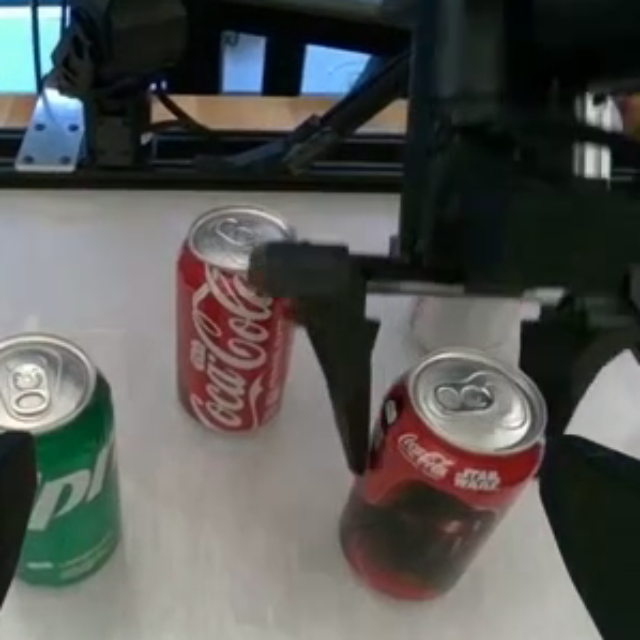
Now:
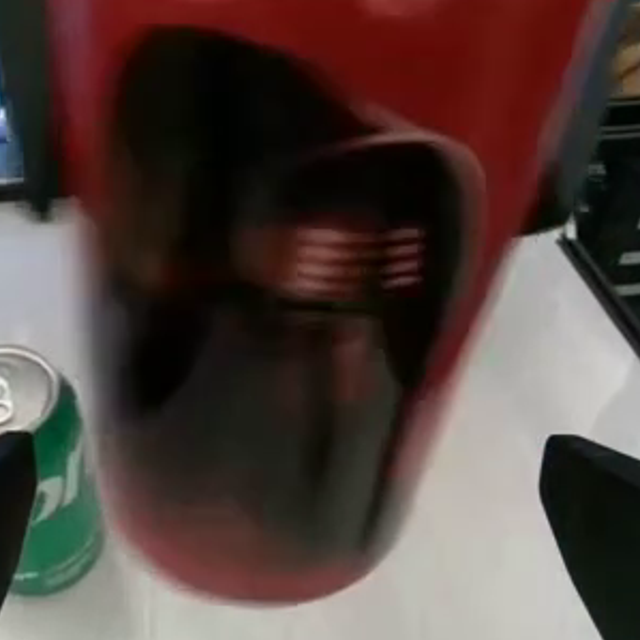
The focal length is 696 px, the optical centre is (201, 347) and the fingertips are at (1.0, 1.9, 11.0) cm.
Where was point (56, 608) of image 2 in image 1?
[69, 600]
